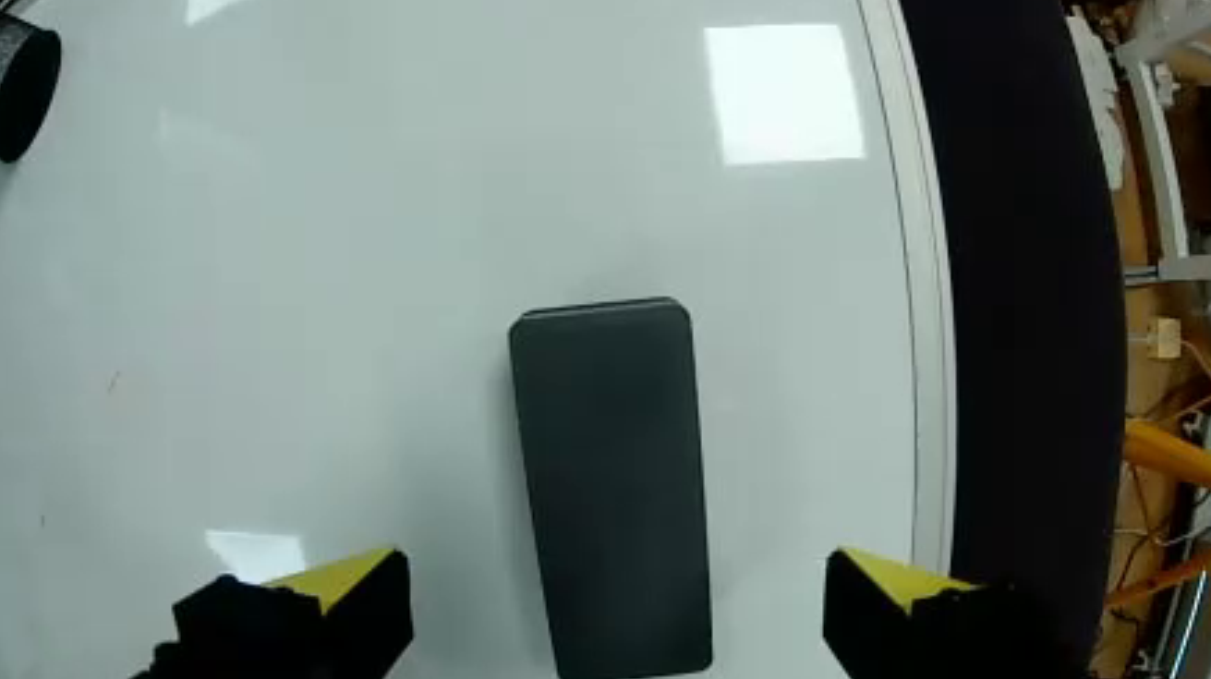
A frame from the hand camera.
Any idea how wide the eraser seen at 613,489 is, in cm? 4.6 centimeters
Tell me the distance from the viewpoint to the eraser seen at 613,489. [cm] 14.9 centimeters
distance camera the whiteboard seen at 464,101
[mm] 181 millimeters
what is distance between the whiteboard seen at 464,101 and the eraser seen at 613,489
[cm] 13.4 centimeters
